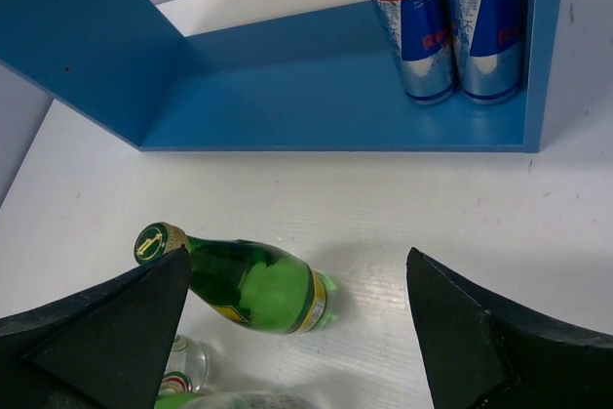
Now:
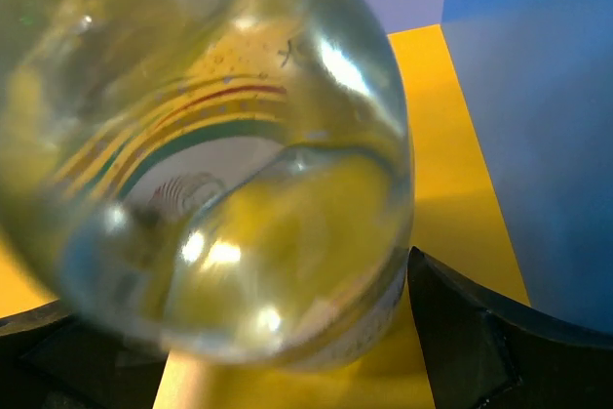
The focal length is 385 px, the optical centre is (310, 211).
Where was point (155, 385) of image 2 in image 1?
on the gripper
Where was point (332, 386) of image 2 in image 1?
out of view
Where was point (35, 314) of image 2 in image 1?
on the gripper
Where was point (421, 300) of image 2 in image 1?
on the gripper
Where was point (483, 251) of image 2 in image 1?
out of view
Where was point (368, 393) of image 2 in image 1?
out of view
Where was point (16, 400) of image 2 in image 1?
on the gripper
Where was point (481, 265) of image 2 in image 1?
out of view
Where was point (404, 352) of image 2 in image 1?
out of view
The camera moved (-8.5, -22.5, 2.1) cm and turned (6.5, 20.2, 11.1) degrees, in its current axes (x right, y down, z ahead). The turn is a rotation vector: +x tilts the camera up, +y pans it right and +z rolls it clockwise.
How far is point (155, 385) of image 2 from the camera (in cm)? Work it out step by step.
Match in image 1: it moves with the camera, so can't triangulate
Depth ~ 12.1 cm
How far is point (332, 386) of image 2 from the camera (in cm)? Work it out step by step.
Match in image 1: out of view, so can't triangulate
Depth ~ 13.1 cm
